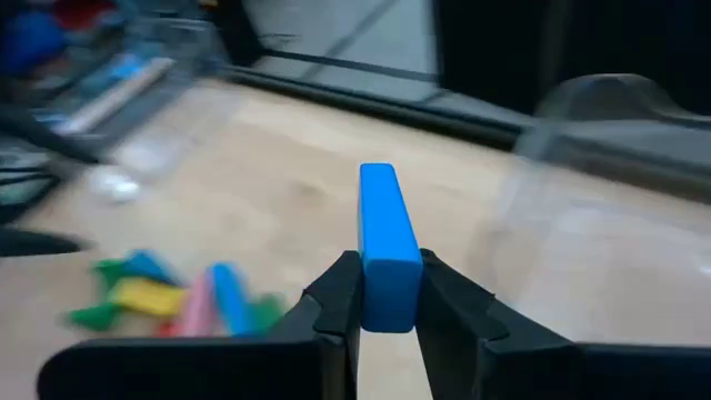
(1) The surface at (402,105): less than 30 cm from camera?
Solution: No.
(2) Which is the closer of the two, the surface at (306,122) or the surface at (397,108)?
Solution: surface at (397,108)
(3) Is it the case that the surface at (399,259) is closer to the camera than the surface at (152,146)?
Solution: Yes.
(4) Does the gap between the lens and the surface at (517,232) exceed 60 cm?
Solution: No.
